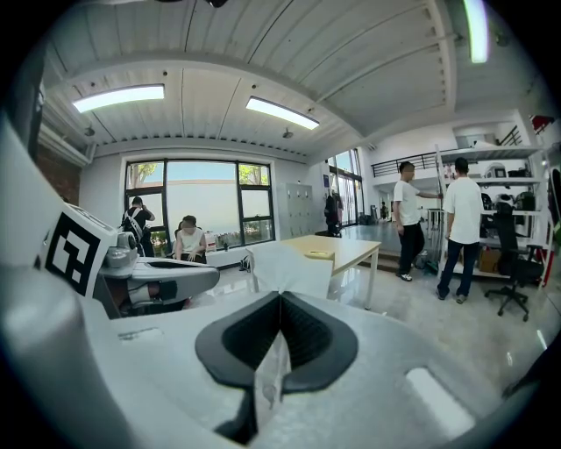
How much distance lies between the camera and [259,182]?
128.98 inches

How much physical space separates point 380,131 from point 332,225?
2612 millimetres

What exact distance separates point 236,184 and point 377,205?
5656mm

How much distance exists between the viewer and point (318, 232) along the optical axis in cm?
411.8

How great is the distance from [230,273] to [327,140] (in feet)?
12.048

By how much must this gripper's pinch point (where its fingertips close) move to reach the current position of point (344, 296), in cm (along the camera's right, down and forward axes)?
(79.7, 86.5, 135.8)

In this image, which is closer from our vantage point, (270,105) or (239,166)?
(270,105)

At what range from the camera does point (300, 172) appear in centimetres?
367.3

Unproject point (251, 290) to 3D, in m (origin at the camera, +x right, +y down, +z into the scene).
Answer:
(-0.458, 0.996, 1.840)

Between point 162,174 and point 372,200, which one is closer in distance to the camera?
point 162,174

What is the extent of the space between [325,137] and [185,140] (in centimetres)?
296.9

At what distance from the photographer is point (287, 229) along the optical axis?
303.9cm

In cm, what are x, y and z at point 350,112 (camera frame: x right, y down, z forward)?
(119.6, -195.3, 174.5)

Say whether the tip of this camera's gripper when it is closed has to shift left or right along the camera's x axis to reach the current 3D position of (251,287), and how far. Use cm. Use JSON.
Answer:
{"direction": "left", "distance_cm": 47.4}

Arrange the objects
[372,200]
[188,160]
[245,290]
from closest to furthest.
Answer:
[245,290], [188,160], [372,200]

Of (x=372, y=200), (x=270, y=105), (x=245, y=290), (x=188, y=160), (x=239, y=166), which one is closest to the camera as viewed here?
(x=270, y=105)

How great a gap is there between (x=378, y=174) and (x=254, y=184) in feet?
17.270

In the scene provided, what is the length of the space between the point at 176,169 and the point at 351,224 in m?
6.004

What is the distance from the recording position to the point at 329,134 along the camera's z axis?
2.502 m

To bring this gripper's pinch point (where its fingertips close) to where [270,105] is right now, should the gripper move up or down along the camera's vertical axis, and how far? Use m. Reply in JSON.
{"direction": "up", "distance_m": 1.506}

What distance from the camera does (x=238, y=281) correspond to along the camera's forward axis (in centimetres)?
210.9

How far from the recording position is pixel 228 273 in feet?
8.090

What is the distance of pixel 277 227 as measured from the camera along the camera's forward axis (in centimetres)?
341.8

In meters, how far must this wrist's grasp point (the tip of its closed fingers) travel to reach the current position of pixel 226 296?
2.010

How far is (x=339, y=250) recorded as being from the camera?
103.2 centimetres

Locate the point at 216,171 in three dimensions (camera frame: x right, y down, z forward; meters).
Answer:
(-1.495, -1.210, 2.720)

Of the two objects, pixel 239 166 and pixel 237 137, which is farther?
pixel 239 166
